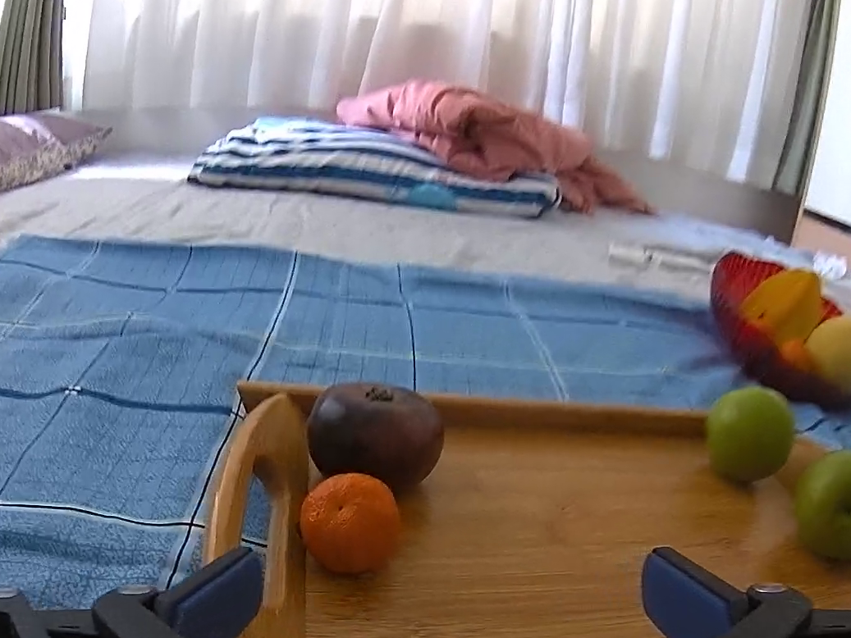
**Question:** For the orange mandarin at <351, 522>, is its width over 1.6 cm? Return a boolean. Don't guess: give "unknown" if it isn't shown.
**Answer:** true

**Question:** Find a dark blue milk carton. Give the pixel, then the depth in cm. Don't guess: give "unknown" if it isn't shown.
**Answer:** unknown

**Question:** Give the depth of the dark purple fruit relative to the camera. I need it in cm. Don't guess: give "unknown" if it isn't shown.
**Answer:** 26.4 cm

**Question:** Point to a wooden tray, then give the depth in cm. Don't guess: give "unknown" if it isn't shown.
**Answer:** <541, 584>, 25.0 cm

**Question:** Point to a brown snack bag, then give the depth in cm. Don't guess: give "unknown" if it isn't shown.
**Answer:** unknown

